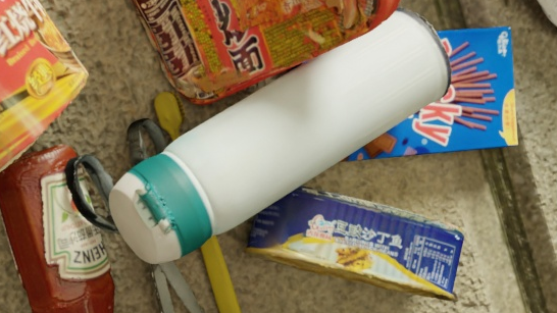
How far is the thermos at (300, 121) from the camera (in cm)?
58.2
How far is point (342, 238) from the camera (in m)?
0.61
